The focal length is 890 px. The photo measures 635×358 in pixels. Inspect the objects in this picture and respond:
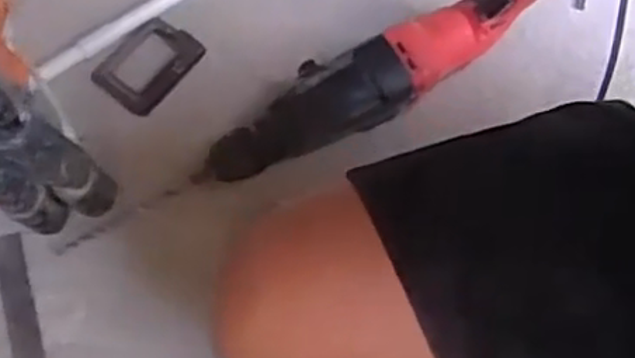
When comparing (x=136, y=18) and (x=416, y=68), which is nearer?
(x=416, y=68)

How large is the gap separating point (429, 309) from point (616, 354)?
0.328 feet

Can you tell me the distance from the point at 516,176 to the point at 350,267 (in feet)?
0.38

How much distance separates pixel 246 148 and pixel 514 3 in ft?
0.96

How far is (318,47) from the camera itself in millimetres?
954

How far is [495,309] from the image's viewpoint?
18.72 inches

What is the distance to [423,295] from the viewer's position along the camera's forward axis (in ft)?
1.57

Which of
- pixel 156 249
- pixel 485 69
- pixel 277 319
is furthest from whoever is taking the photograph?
pixel 485 69

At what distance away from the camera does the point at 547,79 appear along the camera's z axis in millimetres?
937

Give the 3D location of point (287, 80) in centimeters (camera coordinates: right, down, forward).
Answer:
(-3.2, -10.4, 93.5)

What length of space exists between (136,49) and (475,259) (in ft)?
1.87

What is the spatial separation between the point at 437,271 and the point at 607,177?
11.1 centimetres

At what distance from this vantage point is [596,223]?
484 millimetres

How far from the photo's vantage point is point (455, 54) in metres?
0.86

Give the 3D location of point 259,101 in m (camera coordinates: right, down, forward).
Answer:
(-0.061, -0.081, 0.927)

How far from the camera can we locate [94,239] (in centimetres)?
84.1

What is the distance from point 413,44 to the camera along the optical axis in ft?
2.79

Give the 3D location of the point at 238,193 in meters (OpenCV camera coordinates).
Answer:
(-0.077, 0.013, 0.866)

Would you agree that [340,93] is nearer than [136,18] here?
Yes

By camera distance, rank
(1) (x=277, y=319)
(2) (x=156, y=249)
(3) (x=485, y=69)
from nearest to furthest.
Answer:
1. (1) (x=277, y=319)
2. (2) (x=156, y=249)
3. (3) (x=485, y=69)

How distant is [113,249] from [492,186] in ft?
1.45

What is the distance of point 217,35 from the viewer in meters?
0.95

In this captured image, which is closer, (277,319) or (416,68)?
(277,319)
